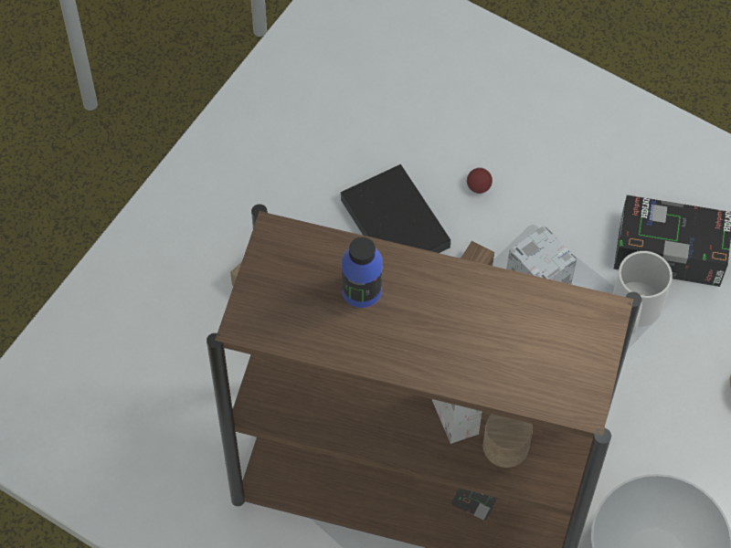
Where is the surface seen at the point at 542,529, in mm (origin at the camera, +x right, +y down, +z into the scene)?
(245, 354, 2553)

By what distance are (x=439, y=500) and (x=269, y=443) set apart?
10.08 inches

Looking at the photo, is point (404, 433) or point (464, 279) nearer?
point (464, 279)

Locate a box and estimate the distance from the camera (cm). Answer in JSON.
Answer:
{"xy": [677, 237], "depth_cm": 271.7}

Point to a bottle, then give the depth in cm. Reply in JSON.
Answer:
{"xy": [362, 273], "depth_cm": 210.4}

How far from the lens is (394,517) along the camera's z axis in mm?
2560

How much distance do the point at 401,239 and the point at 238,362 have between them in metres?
0.31

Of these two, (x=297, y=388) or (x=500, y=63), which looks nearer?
(x=297, y=388)

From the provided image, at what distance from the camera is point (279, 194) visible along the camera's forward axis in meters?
2.83

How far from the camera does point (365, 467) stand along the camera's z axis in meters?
2.60

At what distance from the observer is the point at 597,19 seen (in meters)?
3.78

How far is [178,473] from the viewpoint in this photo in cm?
260.6

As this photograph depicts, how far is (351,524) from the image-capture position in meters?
2.55

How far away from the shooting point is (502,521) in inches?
100.71

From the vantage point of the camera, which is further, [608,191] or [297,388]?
[608,191]

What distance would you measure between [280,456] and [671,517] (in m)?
0.55

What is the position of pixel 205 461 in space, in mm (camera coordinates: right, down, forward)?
(-228, 267, 2615)

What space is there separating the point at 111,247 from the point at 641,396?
2.696ft

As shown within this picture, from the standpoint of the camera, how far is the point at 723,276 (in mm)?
2726
